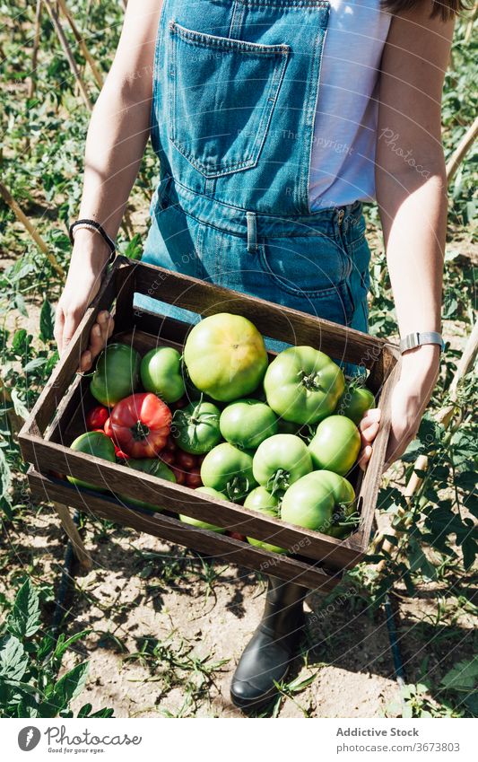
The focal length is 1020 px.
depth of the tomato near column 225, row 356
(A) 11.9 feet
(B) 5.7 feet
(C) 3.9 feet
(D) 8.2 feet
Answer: (C) 3.9 feet
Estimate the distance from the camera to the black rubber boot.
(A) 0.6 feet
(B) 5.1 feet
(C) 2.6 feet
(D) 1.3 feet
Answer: (B) 5.1 feet
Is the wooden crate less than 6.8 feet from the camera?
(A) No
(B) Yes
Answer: (B) Yes
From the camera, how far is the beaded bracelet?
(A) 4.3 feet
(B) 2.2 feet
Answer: (A) 4.3 feet
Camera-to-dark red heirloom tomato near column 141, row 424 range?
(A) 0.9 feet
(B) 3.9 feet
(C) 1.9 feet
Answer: (B) 3.9 feet
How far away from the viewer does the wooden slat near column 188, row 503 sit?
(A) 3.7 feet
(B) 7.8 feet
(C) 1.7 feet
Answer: (A) 3.7 feet
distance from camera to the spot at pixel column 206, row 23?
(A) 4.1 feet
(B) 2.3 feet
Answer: (A) 4.1 feet
